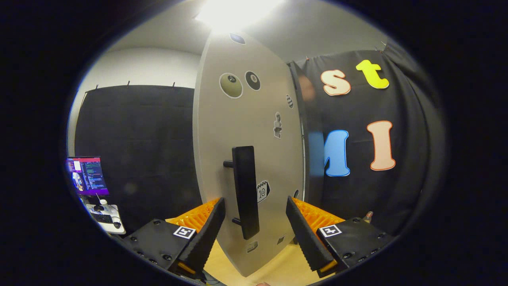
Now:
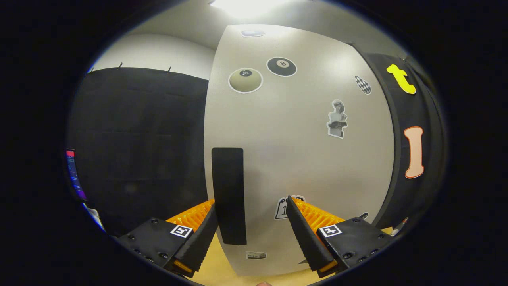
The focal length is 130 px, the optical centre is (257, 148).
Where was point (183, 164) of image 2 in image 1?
[193, 161]
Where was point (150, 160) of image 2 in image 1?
[167, 159]
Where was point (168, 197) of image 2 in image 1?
[181, 187]
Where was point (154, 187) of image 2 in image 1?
[171, 179]
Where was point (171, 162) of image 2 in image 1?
[183, 160]
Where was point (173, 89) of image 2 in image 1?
[179, 103]
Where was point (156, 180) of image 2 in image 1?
[172, 174]
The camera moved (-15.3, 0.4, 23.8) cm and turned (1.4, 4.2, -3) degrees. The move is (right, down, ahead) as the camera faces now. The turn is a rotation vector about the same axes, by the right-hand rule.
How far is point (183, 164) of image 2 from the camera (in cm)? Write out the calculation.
In image 1: (193, 161)
Lens distortion: too large to triangulate
Estimated depth ≈ 79.2 cm
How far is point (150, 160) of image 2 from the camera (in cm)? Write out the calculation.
In image 1: (167, 159)
Lens distortion: too large to triangulate
Estimated depth ≈ 61.9 cm
